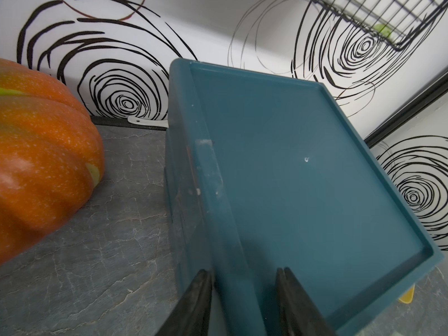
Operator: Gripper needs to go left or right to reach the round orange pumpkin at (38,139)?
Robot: left
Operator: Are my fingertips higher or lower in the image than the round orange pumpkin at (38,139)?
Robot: lower
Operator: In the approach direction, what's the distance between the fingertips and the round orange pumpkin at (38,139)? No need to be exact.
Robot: 11 cm
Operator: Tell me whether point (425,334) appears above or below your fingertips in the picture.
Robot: below
